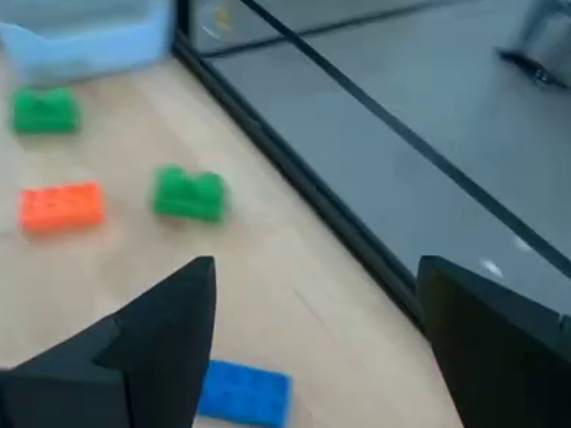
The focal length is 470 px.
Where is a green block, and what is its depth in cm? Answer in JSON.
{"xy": [190, 193], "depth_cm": 40.5}
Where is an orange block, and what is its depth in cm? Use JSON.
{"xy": [64, 206], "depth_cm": 38.6}
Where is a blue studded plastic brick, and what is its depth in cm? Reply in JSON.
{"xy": [245, 392], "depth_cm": 30.1}
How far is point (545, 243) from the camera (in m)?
1.573
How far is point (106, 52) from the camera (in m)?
0.524
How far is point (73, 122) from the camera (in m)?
0.467
